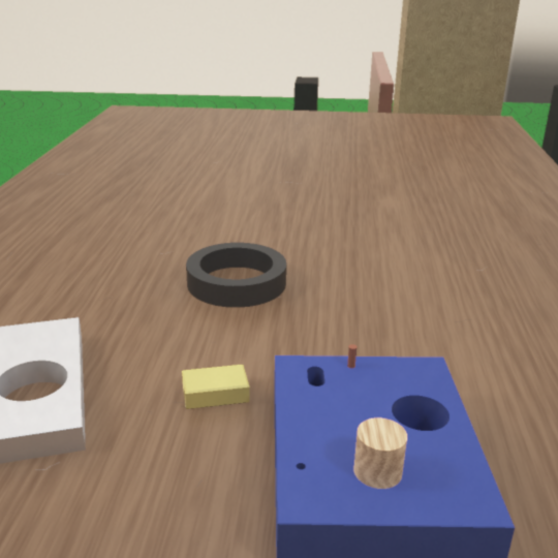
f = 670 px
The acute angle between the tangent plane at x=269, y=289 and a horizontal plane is 90°.
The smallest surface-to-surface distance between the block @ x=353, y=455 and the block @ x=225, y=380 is 0.019 m.
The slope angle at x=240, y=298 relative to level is 90°.
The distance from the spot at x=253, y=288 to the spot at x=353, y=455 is 0.265 m.
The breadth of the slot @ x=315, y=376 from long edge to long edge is 0.012 m.
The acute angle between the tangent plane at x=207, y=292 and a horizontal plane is 90°.
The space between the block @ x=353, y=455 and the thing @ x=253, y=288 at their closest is 0.145 m.
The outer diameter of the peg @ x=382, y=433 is 0.029 m.
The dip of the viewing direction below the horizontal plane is 27°.
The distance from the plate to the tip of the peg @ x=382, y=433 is 0.029 m.
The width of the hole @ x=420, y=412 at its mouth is 0.038 m.
